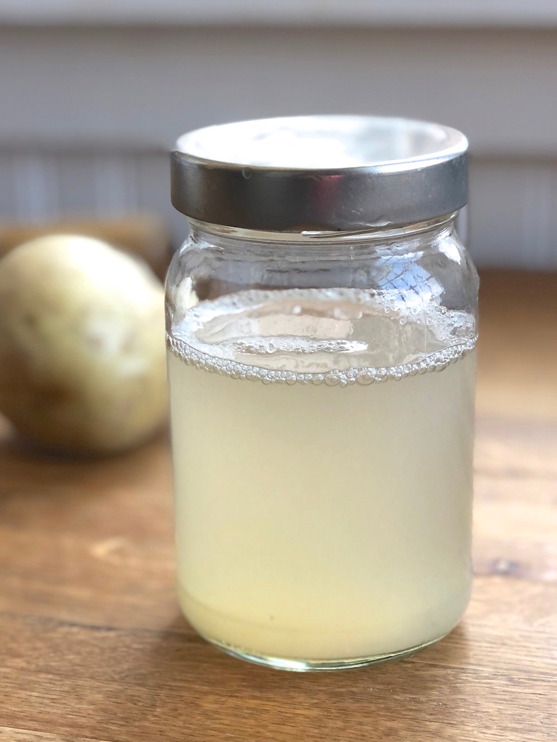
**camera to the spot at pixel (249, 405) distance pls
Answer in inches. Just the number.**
14.7

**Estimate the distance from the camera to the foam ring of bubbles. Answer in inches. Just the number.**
14.5

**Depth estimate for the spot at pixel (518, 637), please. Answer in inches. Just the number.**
16.0

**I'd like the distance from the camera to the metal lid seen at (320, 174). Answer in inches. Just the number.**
13.6

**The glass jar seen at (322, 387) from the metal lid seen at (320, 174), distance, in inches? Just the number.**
2.2

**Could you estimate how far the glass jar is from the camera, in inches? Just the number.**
14.4

